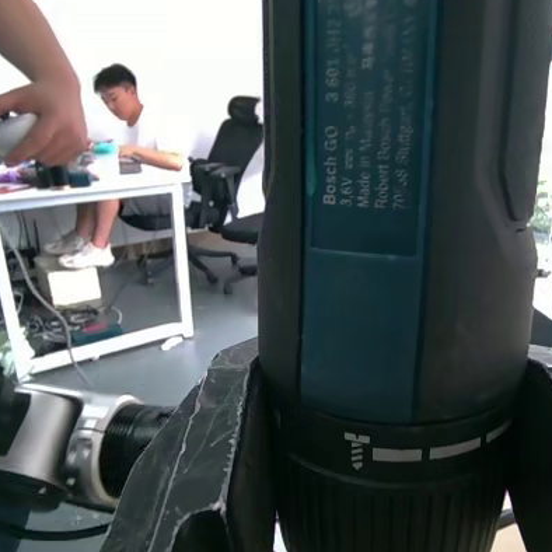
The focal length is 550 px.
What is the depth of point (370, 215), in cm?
6.3
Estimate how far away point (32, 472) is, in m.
0.30
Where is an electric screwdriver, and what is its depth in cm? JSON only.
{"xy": [406, 63], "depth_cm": 5.8}
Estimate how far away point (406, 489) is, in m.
0.07
